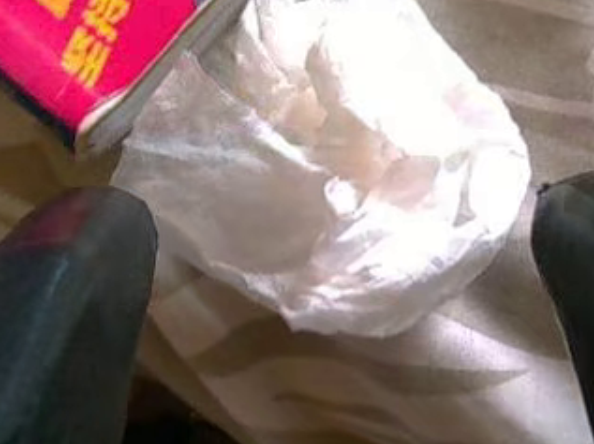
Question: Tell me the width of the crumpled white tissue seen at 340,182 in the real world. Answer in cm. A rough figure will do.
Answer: To fit around the crumpled white tissue seen at 340,182, the fingers should spread 5cm.

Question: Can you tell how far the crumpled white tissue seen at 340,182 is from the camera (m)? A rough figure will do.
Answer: Along the camera's viewing axis, the crumpled white tissue seen at 340,182 is 0.11m out.

